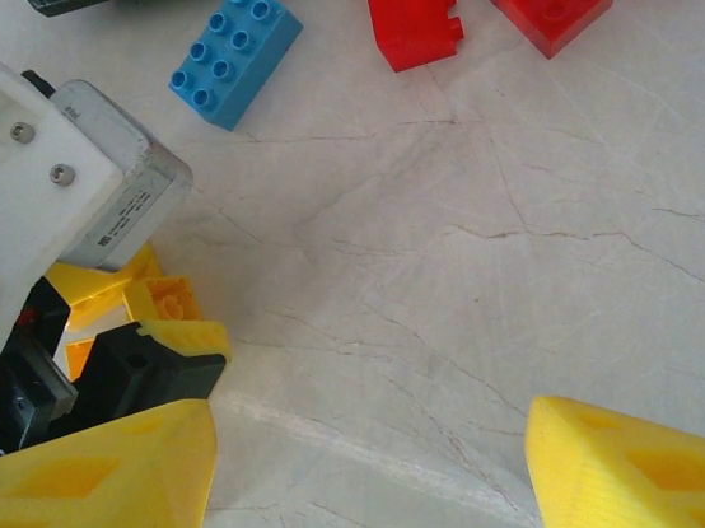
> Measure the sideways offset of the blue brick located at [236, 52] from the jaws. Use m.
left 0.060 meters
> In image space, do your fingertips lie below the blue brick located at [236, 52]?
yes
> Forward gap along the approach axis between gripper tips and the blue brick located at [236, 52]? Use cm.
approximately 17.7 centimeters
